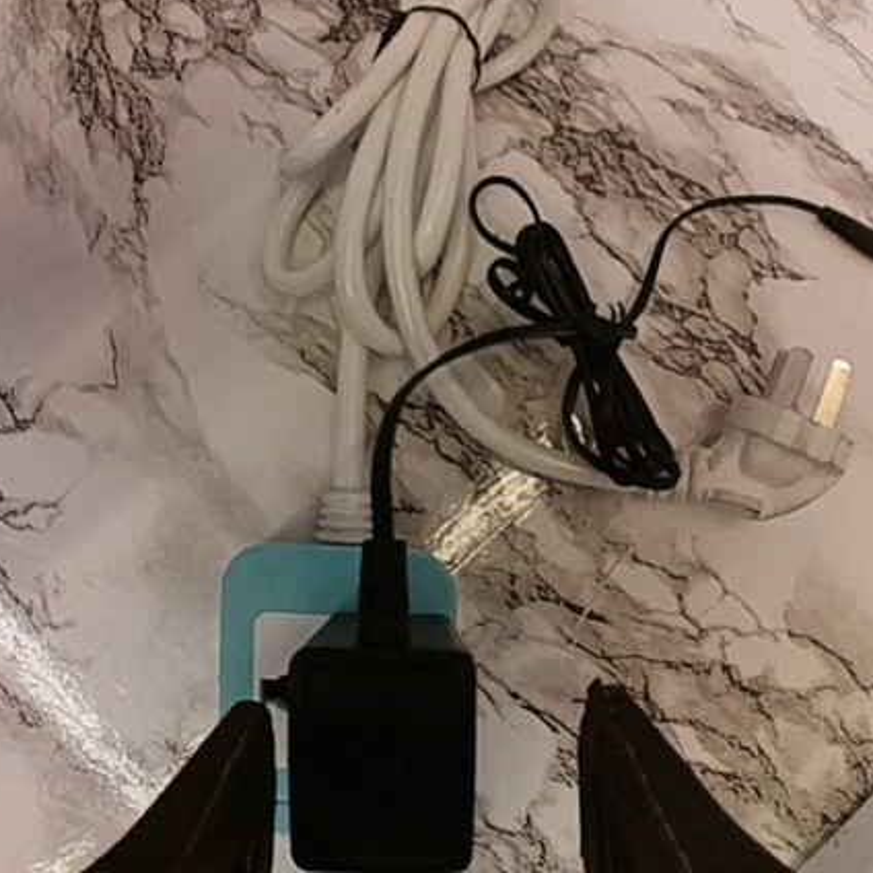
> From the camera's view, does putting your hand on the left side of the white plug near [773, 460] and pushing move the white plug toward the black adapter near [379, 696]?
no
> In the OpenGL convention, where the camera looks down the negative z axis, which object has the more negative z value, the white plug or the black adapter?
the white plug
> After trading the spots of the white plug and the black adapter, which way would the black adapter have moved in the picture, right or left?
right
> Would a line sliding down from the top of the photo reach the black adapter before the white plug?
no
